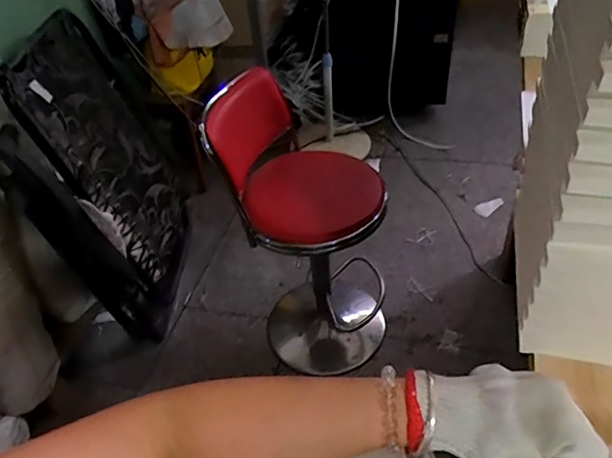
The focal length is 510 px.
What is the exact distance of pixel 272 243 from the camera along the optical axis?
1270 mm

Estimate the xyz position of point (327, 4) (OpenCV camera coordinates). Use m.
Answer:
(0.084, -0.882, 2.018)

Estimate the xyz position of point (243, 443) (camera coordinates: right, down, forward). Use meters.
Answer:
(-0.040, 0.139, 0.333)

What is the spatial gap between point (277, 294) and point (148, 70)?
3.062 ft

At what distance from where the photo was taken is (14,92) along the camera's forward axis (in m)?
1.211

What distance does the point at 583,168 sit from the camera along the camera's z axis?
454 millimetres

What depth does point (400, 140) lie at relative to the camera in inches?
102.10

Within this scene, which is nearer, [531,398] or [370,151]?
[531,398]

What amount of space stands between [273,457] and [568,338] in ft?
1.419

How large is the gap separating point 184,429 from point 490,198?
1967 mm

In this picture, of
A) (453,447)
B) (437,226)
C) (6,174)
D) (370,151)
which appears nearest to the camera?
(453,447)

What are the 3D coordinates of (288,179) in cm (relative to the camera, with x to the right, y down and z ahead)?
(-4.9, -13.4, 138.6)

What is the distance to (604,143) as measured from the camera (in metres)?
0.437

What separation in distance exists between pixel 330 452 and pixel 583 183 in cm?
32.5

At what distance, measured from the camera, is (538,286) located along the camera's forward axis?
0.564m

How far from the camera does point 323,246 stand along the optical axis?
122.5cm

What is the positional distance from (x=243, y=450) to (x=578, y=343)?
460 mm

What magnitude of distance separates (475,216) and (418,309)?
530 mm

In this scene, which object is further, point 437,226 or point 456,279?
point 437,226

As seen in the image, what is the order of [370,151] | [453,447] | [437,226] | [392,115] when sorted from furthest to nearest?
[392,115] → [370,151] → [437,226] → [453,447]

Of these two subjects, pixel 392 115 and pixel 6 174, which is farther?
pixel 392 115

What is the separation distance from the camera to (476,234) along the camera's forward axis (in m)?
1.987

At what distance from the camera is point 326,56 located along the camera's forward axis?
2.198 meters
